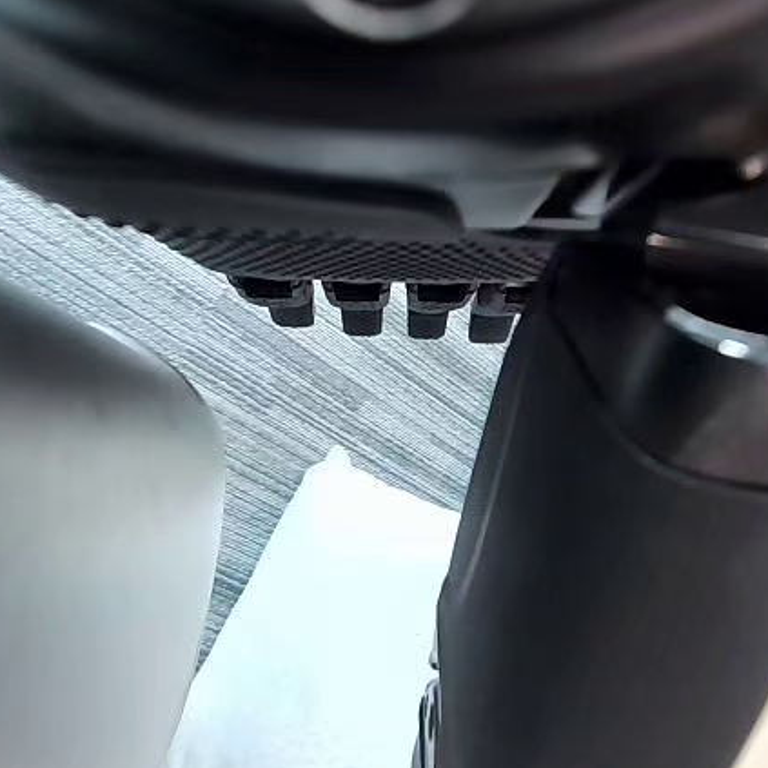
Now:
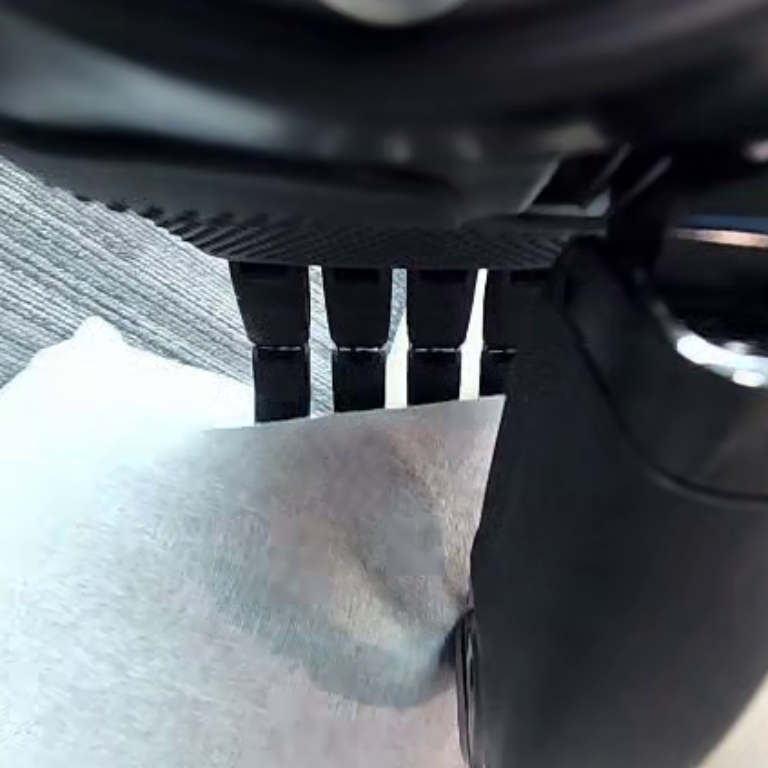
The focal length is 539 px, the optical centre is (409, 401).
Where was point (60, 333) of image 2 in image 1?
[313, 452]
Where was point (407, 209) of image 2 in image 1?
on the gripper
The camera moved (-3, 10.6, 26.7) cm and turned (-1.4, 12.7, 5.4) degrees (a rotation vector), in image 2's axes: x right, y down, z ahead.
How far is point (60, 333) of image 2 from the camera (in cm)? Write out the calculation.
In image 1: (313, 452)
Lens distortion: small
With the camera's turn undone = (313, 452) rotated by (1.4, -12.7, -5.4) degrees = (188, 457)
Disparity in x = 188 - 60 = 128 px
Pixels from centre = 188 - 409 = -221 px
Depth = (focal length × move right - pixels from centre × move ahead) / disparity = (539 × (-3) - (-221) × 26.7) / 128 = (-1617 - (-5900.7)) / 128 = 4283.7 / 128 = 33.5 cm
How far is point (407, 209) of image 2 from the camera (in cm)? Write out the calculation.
In image 1: it moves with the camera, so can't triangulate
Estimated depth ≈ 6.1 cm
